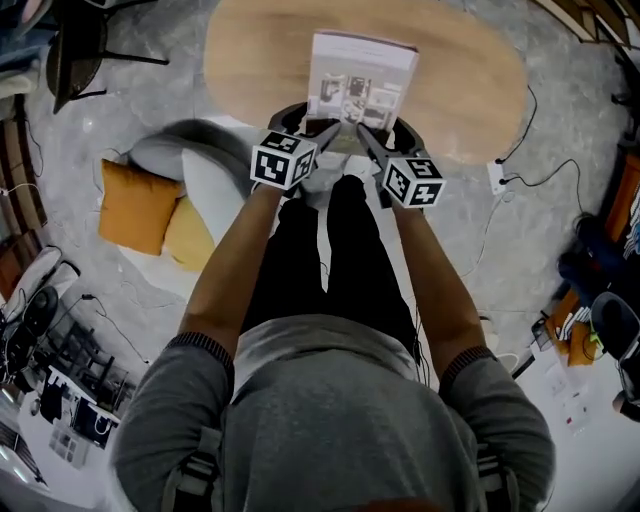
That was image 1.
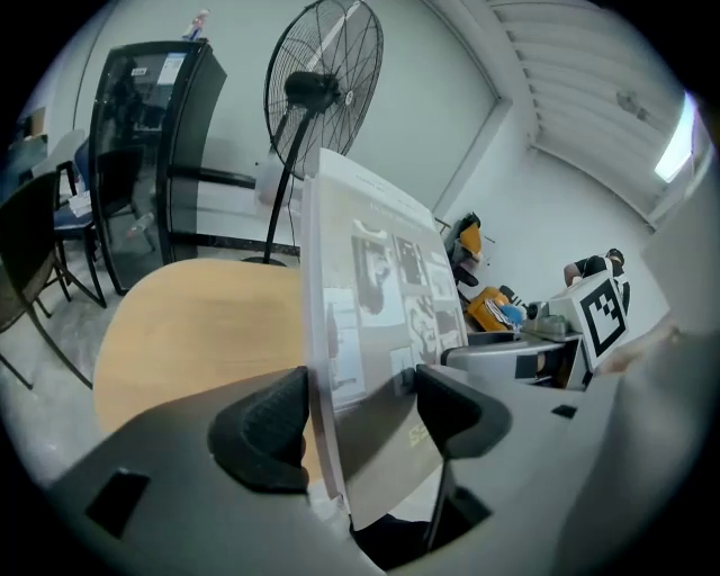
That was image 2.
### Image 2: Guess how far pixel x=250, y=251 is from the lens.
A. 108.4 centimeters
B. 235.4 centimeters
A.

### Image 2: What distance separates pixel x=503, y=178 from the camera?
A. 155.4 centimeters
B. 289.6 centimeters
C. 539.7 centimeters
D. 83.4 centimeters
A.

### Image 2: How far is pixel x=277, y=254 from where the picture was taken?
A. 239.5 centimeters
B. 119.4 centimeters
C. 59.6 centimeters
B.

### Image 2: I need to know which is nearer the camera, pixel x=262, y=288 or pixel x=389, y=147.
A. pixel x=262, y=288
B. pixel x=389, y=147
A.

